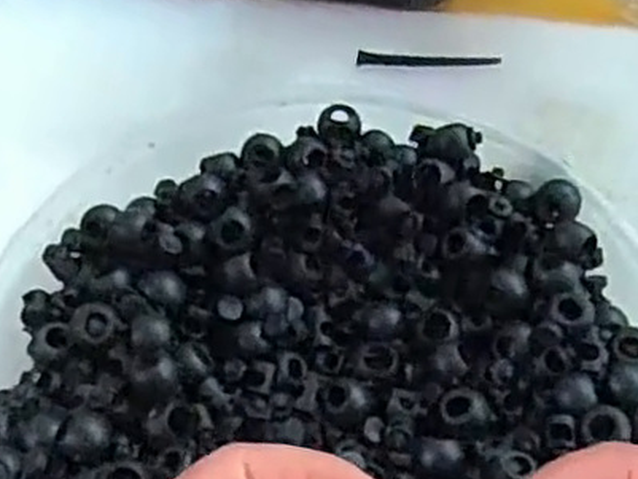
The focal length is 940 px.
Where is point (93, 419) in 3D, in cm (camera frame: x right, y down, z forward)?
(-6.7, 5.4, 28.0)

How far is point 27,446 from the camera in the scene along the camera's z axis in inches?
10.87

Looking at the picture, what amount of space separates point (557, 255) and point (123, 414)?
0.492ft

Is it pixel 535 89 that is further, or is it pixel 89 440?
pixel 535 89

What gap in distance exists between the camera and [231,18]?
43.6cm

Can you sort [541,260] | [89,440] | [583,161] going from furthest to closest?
[583,161] > [541,260] > [89,440]

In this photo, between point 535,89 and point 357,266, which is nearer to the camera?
point 357,266

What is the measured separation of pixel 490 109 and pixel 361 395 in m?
0.155

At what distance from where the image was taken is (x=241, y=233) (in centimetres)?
31.9

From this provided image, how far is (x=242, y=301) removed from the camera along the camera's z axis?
318 millimetres

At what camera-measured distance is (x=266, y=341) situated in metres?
0.312

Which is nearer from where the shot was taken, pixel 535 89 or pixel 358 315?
pixel 358 315

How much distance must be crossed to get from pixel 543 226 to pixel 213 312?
116mm

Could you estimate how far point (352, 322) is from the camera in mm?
319

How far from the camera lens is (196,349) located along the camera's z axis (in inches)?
12.12

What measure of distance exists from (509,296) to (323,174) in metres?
0.080

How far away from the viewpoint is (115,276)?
31.6cm

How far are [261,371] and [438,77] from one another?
0.548ft

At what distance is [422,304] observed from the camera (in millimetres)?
318

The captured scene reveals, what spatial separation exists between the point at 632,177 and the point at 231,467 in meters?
0.236

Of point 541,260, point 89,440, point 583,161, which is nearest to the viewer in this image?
point 89,440

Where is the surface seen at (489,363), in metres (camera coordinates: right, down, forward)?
(0.055, 0.040, 0.300)

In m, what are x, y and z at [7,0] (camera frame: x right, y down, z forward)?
(-0.141, -0.108, 0.430)
